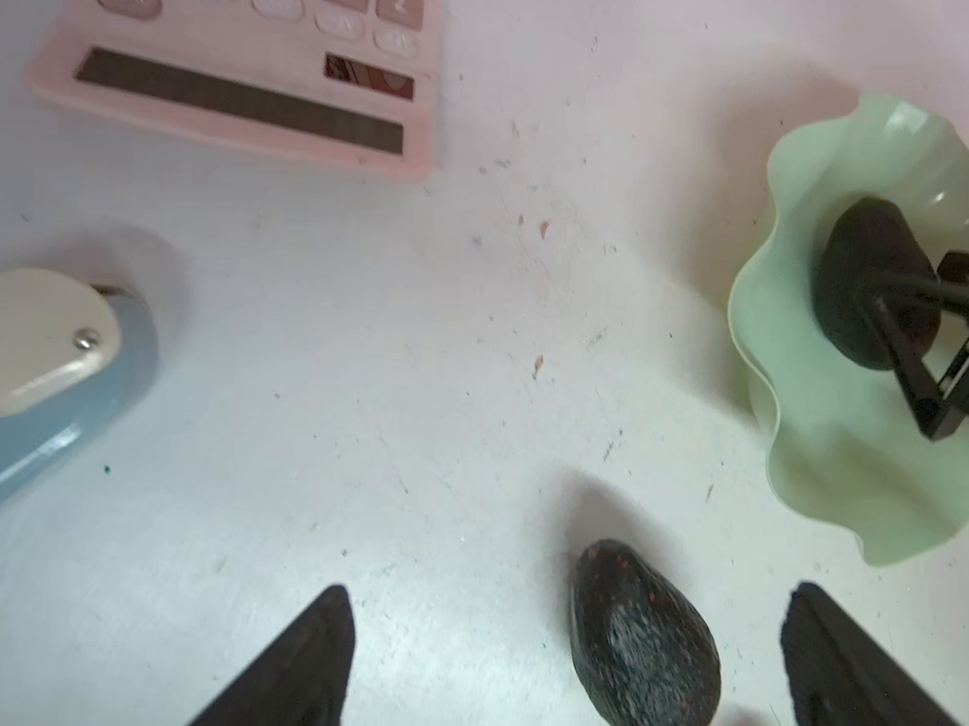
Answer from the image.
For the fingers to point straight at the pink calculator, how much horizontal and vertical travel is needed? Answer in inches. left 4.4, then up 3.6
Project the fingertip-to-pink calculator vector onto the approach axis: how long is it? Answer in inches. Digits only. 6.2
